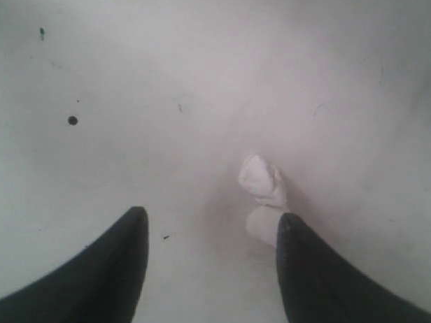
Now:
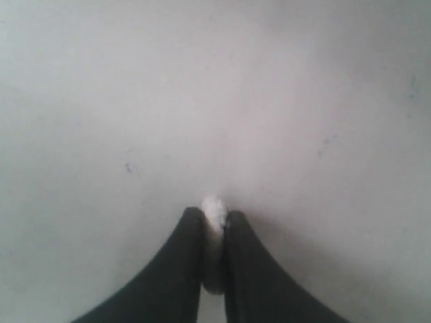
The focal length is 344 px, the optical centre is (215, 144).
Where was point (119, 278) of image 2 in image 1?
[160, 190]
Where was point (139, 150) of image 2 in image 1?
[189, 96]
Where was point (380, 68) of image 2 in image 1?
[360, 59]
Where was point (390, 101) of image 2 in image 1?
[365, 83]
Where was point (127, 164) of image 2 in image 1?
[179, 105]
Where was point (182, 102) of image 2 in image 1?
[224, 65]
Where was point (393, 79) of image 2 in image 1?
[368, 68]
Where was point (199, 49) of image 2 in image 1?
[241, 30]
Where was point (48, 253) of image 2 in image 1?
[111, 165]
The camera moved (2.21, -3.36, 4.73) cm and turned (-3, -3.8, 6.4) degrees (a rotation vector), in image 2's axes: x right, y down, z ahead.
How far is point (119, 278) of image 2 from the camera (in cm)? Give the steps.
In image 1: (160, 190)
Lens distortion: small
Without the rotation = (160, 190) rotated by (3, 3.8, -6.4) degrees = (188, 176)
Disparity in y = 176 - 278 = -102 px
Pixels from centre = 176 - 144 = 32 px
Depth = (focal length × move down - pixels from centre × move ahead) / disparity = (344 × (-3.36) - 32 × 4.73) / (-102) = (-1155.84 - 151.36) / (-102) = -1307.2 / (-102) = 12.8 cm
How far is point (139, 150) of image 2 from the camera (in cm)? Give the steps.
In image 1: (189, 96)
Lens distortion: small
Without the rotation = (189, 96) rotated by (3, 3.8, -6.4) degrees = (205, 80)
Disparity in y = 80 - 150 = -70 px
Pixels from centre = 80 - 144 = -64 px
Depth = (focal length × move down - pixels from centre × move ahead) / disparity = (344 × (-3.36) - (-64) × 4.73) / (-70) = (-1155.84 - (-302.72)) / (-70) = -853.12 / (-70) = 12.2 cm
